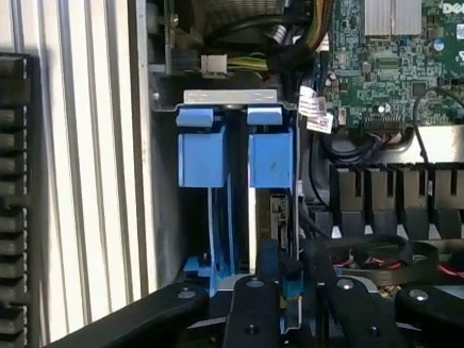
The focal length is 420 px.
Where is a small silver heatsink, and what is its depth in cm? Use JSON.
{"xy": [392, 6], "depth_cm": 32.2}
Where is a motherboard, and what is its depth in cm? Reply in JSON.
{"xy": [429, 13], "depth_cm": 33.0}
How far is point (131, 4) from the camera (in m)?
0.18
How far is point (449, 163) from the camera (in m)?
0.29
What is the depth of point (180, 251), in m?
0.26
